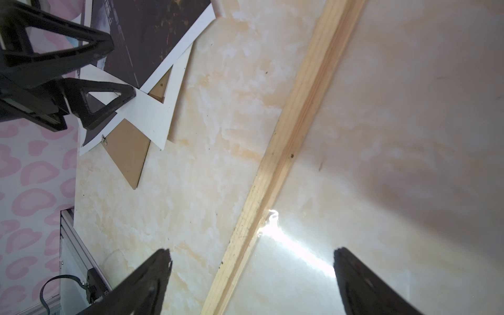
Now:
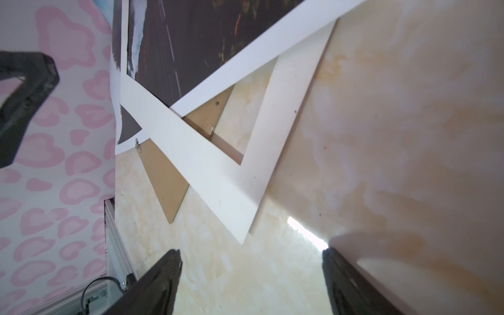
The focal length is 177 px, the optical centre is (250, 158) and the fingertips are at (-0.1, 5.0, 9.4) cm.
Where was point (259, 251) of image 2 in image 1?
[187, 185]
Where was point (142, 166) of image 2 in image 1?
[106, 156]
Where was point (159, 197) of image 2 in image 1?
[124, 172]
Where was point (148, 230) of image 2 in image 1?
[110, 215]
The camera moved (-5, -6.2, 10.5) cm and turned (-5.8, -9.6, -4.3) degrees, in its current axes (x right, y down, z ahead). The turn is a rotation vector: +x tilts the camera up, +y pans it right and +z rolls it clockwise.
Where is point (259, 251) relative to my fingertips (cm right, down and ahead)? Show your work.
Match in image 1: (187, 185)
Lens distortion: small
Corrected for the turn = (187, 185) rotated by (5.8, 9.6, 4.3) degrees = (218, 163)
Disparity in y = 163 - 251 = -88 px
Pixels from centre = 163 - 158 = 5 px
Depth = (focal length · move down - pixels from centre · move ahead) / disparity = (177 · (-6.2) - 5 · 10.5) / (-88) = (-1097.4 - 52.5) / (-88) = -1149.9 / (-88) = 13.1 cm
Right of the camera ≈ 0.7 cm
Down from the camera ≈ 6.4 cm
From the fingertips = (right, down, depth) - fingertips = (0.7, 6.4, 13.1) - (-0.1, 5.0, 9.4) = (0.8, 1.4, 3.7) cm
If I closed now, would that point be between the fingertips? no
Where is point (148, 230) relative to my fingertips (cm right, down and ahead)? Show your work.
Match in image 1: (110, 215)
Lens distortion: small
Corrected for the turn = (110, 215) rotated by (5.8, 9.6, 4.3) degrees = (153, 183)
Disparity in y = 183 - 230 = -47 px
Pixels from centre = 183 - 158 = 25 px
Depth = (focal length · move down - pixels from centre · move ahead) / disparity = (177 · (-6.2) - 25 · 10.5) / (-47) = (-1097.4 - 262.5) / (-47) = -1359.9 / (-47) = 28.9 cm
Right of the camera ≈ -16.8 cm
Down from the camera ≈ 11.1 cm
From the fingertips = (right, down, depth) - fingertips = (-16.8, 11.1, 28.9) - (-0.1, 5.0, 9.4) = (-16.7, 6.1, 19.5) cm
If I closed now, would that point be between the fingertips? no
